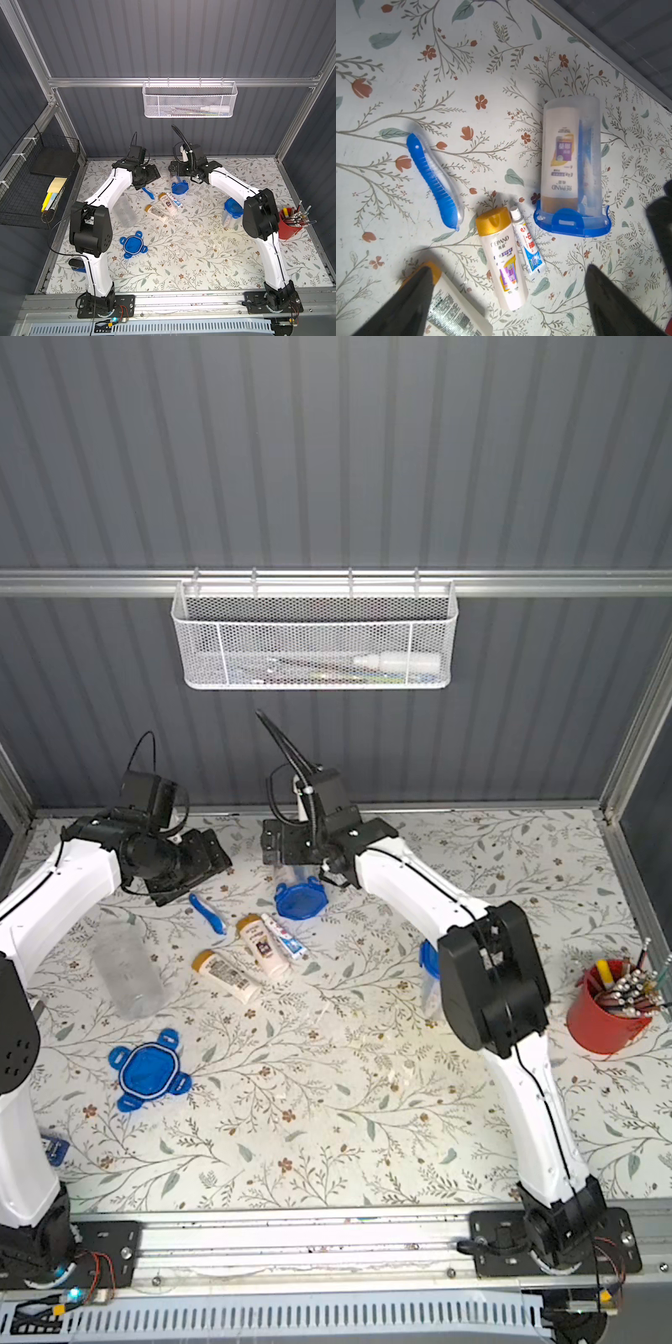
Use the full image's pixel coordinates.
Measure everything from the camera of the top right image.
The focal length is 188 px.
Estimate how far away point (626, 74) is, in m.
0.350
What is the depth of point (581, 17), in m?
0.307
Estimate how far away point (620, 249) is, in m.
0.356
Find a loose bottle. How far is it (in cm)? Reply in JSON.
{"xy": [501, 256], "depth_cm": 22.0}
